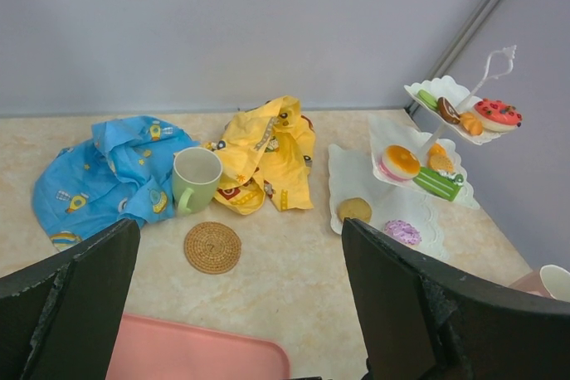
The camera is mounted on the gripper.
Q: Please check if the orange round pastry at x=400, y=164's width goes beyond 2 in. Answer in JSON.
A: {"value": true}
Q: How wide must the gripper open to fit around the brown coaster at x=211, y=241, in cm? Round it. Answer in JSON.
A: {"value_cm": 10}
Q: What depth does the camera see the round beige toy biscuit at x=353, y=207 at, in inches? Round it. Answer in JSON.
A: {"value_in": 27}
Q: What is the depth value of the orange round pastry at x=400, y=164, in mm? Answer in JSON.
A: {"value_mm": 608}
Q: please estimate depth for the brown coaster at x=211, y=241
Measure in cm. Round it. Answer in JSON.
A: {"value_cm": 62}
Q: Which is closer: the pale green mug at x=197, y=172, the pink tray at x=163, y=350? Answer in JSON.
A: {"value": "pink tray"}
